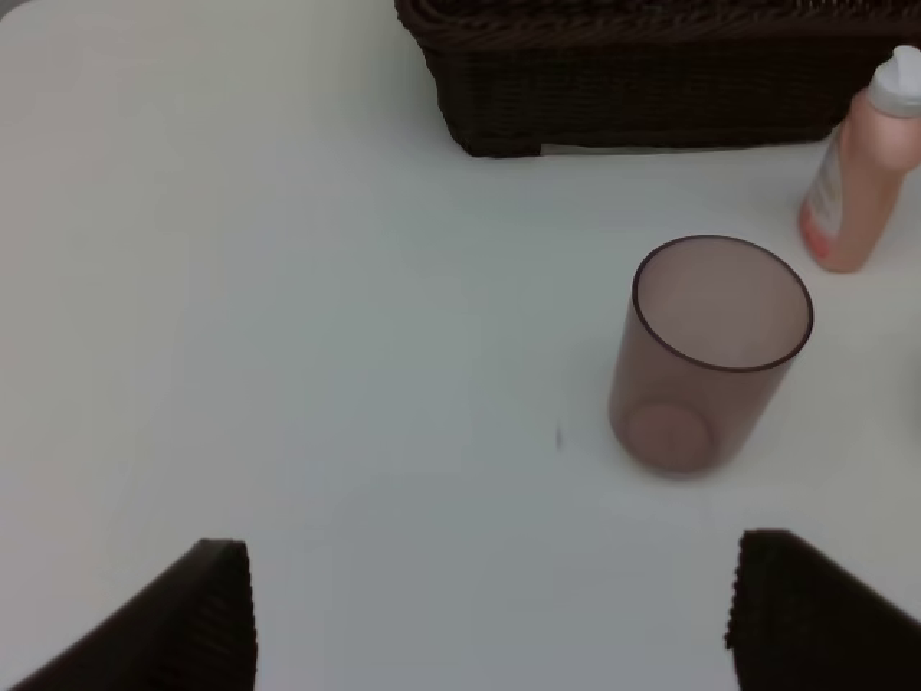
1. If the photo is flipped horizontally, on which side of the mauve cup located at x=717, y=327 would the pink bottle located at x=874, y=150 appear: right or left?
left
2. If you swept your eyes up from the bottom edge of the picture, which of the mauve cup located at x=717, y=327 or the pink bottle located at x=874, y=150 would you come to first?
the mauve cup
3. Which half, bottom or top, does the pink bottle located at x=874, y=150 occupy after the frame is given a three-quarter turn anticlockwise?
bottom
